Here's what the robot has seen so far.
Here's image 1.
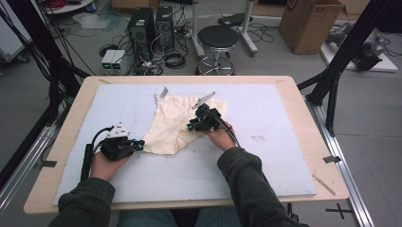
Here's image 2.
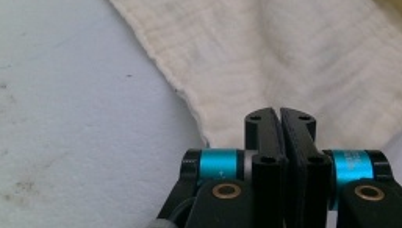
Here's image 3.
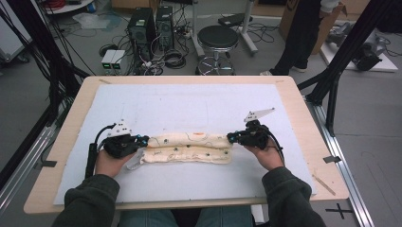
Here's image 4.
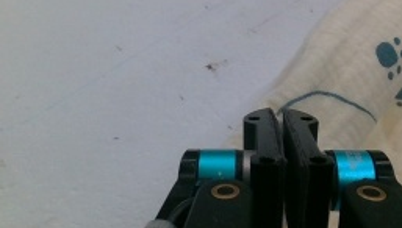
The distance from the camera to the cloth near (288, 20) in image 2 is 16.6 cm.
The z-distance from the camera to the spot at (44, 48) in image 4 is 21.5 cm.
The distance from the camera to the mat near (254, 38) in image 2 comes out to 16.8 cm.
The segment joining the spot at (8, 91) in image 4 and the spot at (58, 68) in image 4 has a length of 2.8 cm.
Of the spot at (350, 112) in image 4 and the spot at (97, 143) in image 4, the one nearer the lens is the spot at (350, 112) in image 4.
